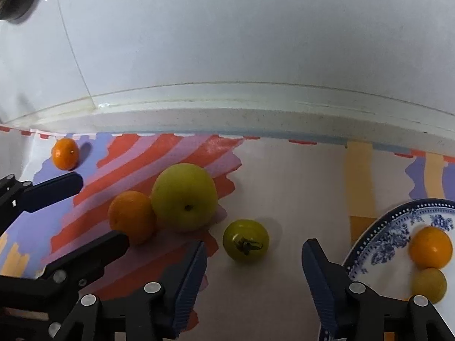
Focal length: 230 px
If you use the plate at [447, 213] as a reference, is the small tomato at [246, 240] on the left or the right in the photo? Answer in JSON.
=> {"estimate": "left"}
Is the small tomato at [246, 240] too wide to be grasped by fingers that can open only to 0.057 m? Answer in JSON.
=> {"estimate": false}
